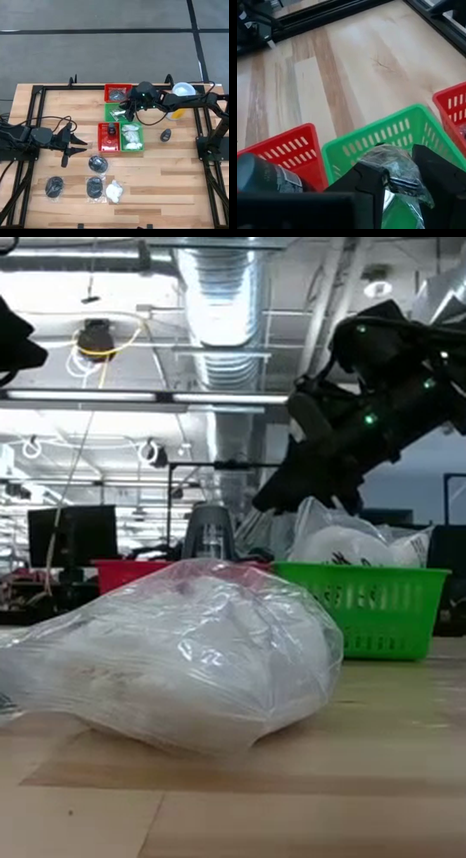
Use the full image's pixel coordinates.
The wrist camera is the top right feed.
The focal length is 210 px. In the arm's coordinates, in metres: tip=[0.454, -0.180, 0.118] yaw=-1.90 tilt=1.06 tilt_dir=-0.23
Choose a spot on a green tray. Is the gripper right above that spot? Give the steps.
Green tray: pixel (386, 135)
Where the gripper would land: (411, 210)
Gap right in the image ≈ -0.019 m
Gap up in the image ≈ 0.068 m
Image right, in the arm's axes = (cos(yaw), sin(yaw)) = (cos(-1.90), sin(-1.90)) = (-0.323, -0.946)
Image up, in the arm's axes = (-sin(yaw), cos(yaw)) = (0.946, -0.323)
Move = gap right × image right + gap up × image up = -0.019 × (-0.323, -0.946) + 0.068 × (0.946, -0.323) = (0.070, -0.004) m
Goal = tip + move = (0.454, -0.180) + (0.070, -0.004) = (0.524, -0.184) m
Length of the move = √(0.070² + (-0.004)²) = 0.070 m
Lined up (within 0.02 m)? 0.070 ≥ 0.02, so no
